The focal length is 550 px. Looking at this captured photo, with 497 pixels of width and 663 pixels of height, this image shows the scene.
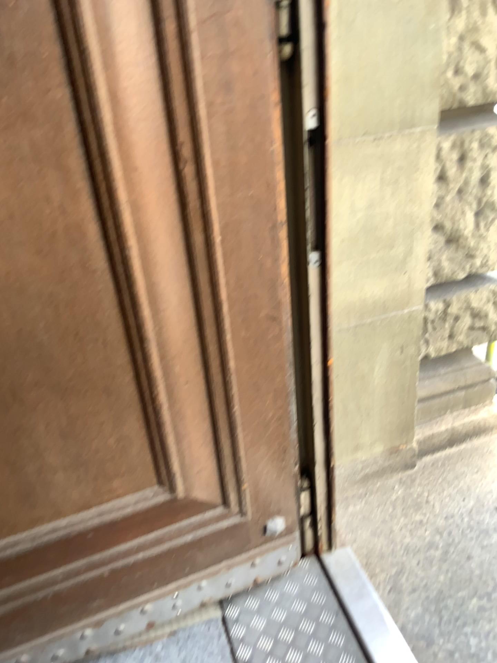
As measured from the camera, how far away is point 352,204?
1401mm

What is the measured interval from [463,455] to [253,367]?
43.6 inches

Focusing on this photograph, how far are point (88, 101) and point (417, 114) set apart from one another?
843 millimetres

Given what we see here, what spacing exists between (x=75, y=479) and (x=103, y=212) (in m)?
0.59

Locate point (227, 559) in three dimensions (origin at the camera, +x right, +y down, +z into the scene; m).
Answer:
(-0.06, 0.61, 1.47)

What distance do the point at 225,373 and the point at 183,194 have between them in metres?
0.41

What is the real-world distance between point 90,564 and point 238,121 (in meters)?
1.04

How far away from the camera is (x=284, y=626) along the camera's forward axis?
1470 mm

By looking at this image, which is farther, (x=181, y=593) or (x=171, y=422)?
(x=181, y=593)

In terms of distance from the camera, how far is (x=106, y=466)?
1.20 m

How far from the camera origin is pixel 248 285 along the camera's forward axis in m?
1.16

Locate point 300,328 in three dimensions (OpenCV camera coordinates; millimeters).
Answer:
(123, -2, 1325)

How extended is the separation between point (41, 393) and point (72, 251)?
0.29 meters

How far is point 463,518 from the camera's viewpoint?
171cm

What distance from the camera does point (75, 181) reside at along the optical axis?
94cm

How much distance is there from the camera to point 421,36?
1281 millimetres

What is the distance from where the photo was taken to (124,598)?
1.37m

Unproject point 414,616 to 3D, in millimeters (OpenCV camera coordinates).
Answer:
(433, 754, 1440)

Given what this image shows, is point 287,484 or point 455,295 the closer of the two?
point 287,484

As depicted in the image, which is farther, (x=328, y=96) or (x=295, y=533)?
(x=295, y=533)

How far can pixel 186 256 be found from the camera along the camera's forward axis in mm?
1076

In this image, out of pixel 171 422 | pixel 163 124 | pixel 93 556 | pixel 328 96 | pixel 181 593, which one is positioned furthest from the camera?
pixel 181 593

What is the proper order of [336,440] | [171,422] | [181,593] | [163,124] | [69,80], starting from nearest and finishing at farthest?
1. [69,80]
2. [163,124]
3. [171,422]
4. [181,593]
5. [336,440]
